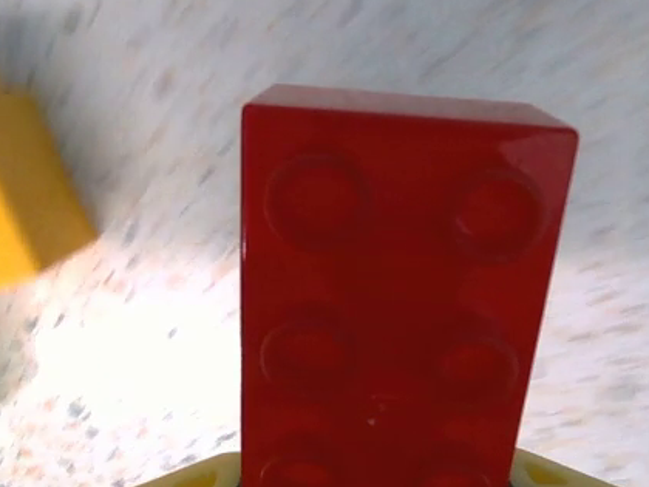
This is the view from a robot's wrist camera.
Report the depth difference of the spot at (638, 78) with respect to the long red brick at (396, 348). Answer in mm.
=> 79 millimeters
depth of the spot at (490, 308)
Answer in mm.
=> 60 millimeters
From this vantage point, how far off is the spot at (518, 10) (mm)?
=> 138 millimeters
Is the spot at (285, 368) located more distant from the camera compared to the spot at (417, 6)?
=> No
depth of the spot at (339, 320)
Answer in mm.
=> 61 millimeters
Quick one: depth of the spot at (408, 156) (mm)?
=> 55 millimeters
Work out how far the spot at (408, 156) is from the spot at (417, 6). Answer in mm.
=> 96 millimeters
